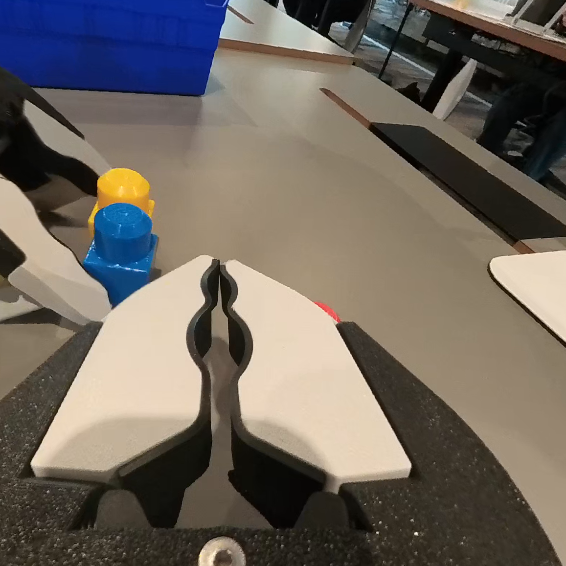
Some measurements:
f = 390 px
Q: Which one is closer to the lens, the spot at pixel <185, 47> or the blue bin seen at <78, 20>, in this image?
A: It looks like the blue bin seen at <78, 20> is nearer.
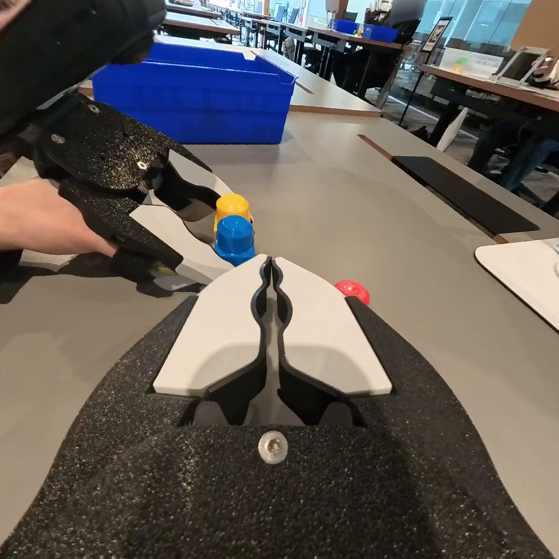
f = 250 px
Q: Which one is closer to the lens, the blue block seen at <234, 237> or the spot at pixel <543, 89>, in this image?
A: It looks like the blue block seen at <234, 237> is nearer.
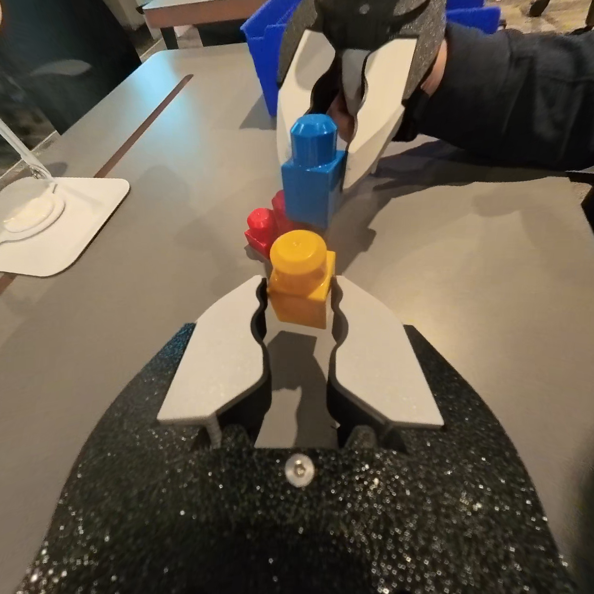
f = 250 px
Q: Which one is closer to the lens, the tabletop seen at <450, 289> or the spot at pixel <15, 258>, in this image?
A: It looks like the tabletop seen at <450, 289> is nearer.
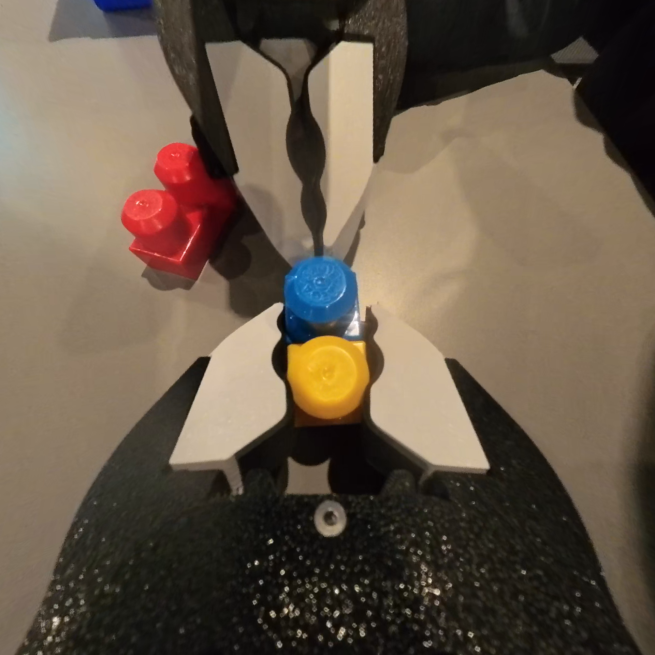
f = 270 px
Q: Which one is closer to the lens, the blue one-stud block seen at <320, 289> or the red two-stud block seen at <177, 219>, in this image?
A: It looks like the blue one-stud block is nearer.
